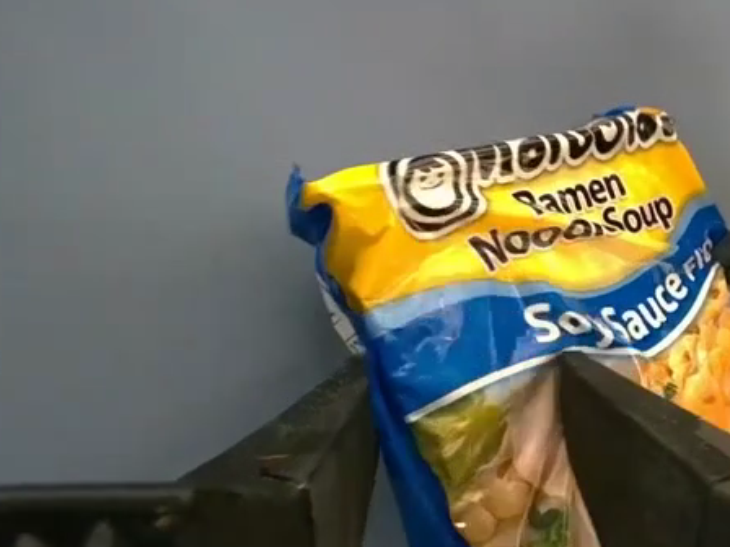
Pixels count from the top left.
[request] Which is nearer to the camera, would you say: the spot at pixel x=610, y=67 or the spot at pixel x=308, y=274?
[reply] The spot at pixel x=308, y=274
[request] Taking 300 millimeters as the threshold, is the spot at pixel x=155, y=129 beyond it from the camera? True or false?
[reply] False
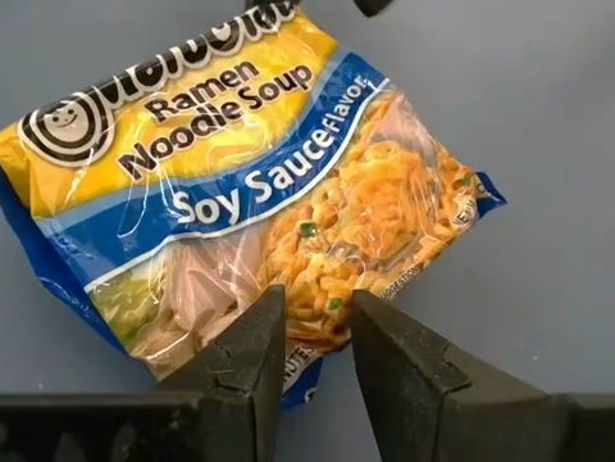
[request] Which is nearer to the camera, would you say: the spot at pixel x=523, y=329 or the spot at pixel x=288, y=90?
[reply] The spot at pixel x=288, y=90
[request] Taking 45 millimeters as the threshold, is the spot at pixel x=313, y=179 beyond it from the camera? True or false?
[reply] True
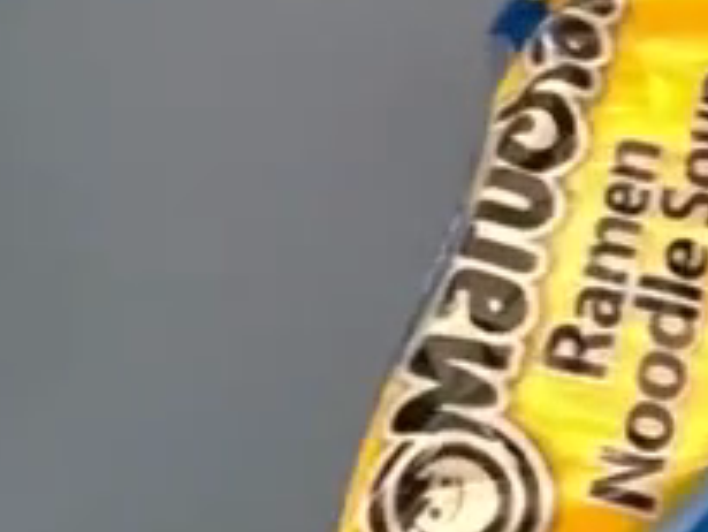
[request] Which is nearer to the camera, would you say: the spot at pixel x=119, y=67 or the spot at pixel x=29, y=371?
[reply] The spot at pixel x=29, y=371
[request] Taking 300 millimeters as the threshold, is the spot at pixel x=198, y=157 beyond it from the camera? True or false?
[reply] False
